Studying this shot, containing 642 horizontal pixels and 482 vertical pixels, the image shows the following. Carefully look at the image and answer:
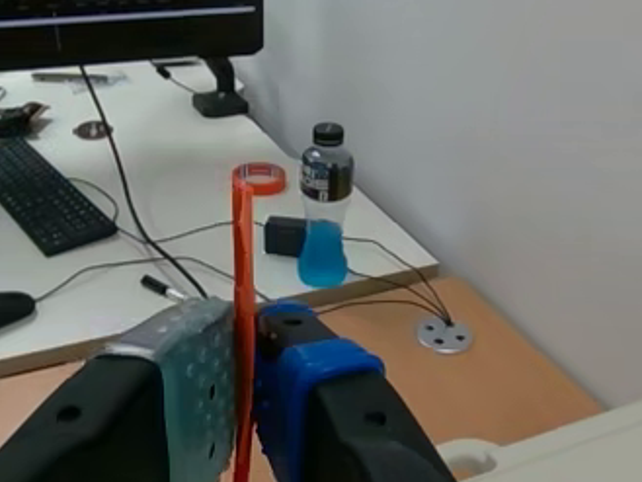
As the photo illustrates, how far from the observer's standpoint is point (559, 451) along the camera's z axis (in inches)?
20.06

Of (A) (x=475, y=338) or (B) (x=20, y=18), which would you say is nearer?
(A) (x=475, y=338)

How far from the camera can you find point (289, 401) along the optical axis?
10.4 cm

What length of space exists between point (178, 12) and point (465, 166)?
56.0 centimetres

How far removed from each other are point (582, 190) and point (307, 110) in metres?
0.688

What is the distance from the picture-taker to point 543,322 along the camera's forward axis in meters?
0.950

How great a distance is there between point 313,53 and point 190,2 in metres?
0.228

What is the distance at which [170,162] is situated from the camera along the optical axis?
52.92 inches

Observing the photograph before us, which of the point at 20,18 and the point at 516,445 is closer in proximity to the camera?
the point at 516,445

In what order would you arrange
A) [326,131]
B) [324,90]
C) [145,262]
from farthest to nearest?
[324,90], [145,262], [326,131]

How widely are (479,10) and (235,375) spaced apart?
2.998ft

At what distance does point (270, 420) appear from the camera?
0.114m

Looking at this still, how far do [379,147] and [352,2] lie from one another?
8.96 inches

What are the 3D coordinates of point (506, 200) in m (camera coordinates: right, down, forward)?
(0.234, -0.050, 0.975)

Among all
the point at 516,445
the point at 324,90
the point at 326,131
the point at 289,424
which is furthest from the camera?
the point at 324,90

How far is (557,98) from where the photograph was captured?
0.866 metres

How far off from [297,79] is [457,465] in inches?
41.28

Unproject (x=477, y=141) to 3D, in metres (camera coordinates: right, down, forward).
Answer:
(0.202, -0.127, 1.006)

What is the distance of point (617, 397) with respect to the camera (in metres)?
0.854

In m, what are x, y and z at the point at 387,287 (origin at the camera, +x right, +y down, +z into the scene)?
(0.092, 0.066, 1.059)

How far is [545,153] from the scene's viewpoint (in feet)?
2.951

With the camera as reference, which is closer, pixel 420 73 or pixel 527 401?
pixel 527 401

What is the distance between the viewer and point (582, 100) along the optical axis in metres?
0.834
